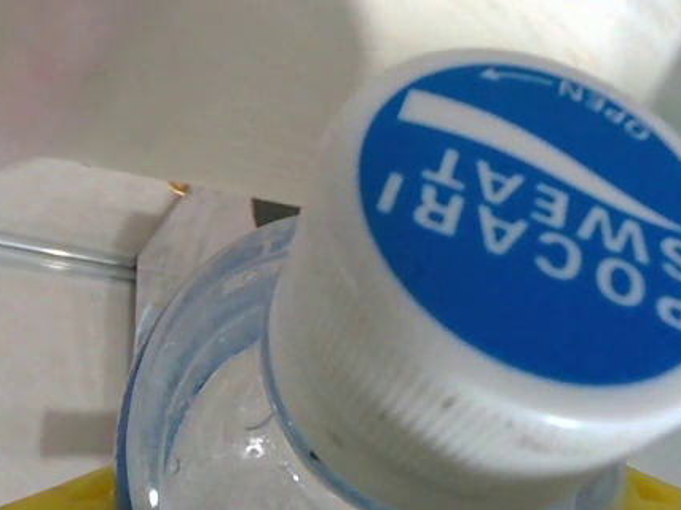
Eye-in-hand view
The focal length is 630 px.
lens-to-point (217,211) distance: 69 centimeters
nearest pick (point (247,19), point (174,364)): point (174,364)
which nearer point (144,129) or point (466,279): point (466,279)
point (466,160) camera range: 6 centimeters
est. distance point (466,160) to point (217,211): 65 centimeters
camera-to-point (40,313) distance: 87 centimeters
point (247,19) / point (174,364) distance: 10 centimeters
